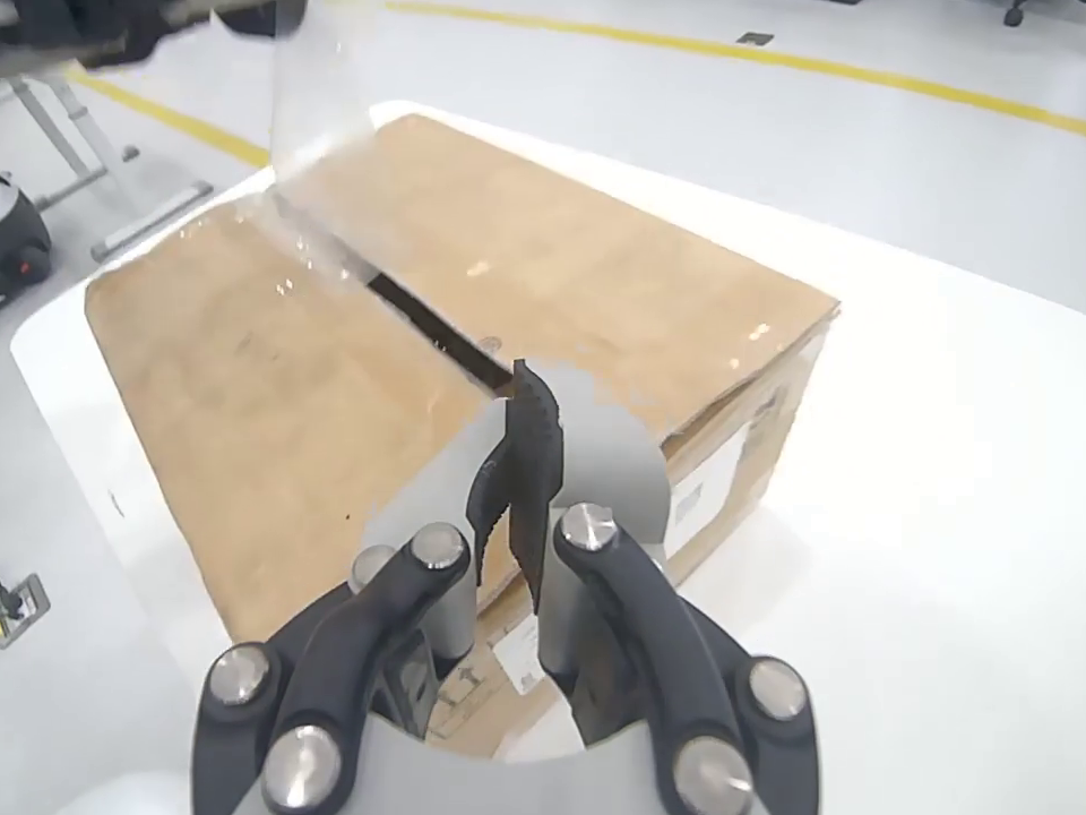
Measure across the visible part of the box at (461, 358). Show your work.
Real span ≈ 29.9 cm
Endpoints: (126, 408), (835, 303)
Span in the image = sqrt((835 - 126)^2 + (408 - 303)^2) = 717 px
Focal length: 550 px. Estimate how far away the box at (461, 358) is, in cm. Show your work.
Distance = focal length * real span / span in the image = 550 * 29.9 / 717 = 22.9 cm
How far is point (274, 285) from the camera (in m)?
0.268
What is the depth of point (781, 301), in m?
0.208
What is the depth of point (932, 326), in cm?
38.4
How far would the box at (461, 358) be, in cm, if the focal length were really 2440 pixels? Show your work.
Distance = focal length * real span / span in the image = 2440 * 29.9 / 717 = 101.8 cm
